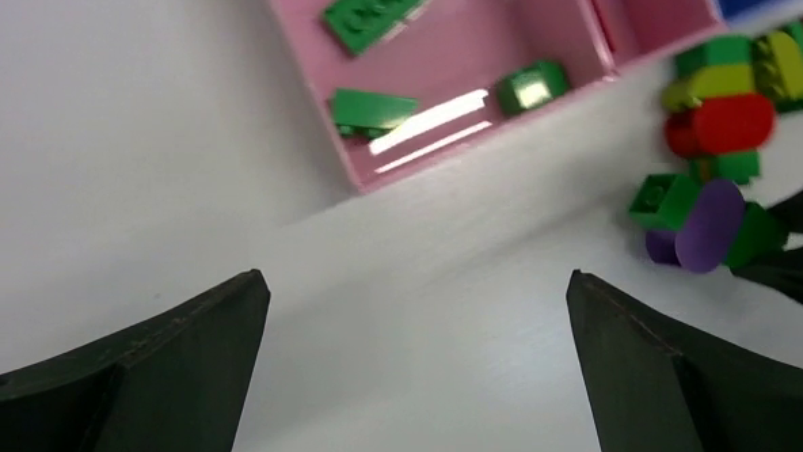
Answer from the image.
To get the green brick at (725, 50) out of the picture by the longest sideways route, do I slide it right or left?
left

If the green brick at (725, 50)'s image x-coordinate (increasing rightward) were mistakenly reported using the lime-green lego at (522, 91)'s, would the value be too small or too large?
too small

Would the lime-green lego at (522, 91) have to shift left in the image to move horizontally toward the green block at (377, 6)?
yes

